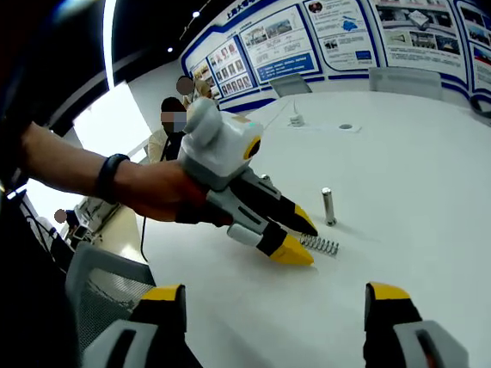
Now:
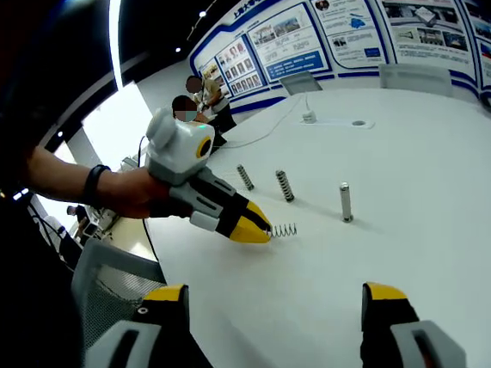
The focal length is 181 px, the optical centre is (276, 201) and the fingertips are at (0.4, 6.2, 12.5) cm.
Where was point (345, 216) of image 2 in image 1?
[328, 220]
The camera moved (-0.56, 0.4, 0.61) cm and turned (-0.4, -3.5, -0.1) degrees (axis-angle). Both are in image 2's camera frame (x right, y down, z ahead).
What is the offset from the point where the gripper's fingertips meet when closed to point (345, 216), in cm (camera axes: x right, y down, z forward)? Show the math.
In image 1: (328, 220)
Lens distortion: small
Without the rotation = (328, 220) rotated by (0.4, 3.5, 0.1) degrees = (340, 219)
Disparity in x = 340 − 345 = -5 px, too small to triangulate
Depth by eye ≈ 22.9 cm
Right of the camera ≈ 9.2 cm
Down from the camera ≈ 2.0 cm
From the fingertips = (right, down, depth) − fingertips = (9.2, 2.0, 22.9) − (0.4, 6.2, 12.5) = (8.8, -4.2, 10.4) cm
Between the fingers? no
